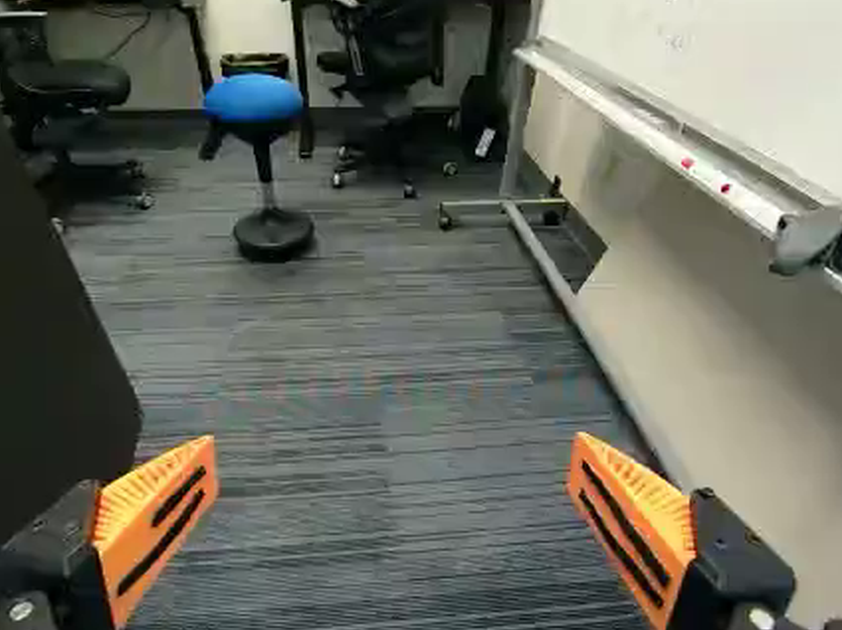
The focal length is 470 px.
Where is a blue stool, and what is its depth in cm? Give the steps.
Position in the image: (256, 107)
Edges: (250, 73), (268, 261)
Size in the image = √((268 - 250)² + (261 - 73)²) = 189 px
True size ≈ 63.0 cm
Distance from the camera = focal length · true size / size in the image = 470 · 63.0 / 189 = 156.7 cm
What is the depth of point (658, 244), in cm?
125.5
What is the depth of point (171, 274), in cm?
177.1
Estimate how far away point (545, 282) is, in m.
1.757
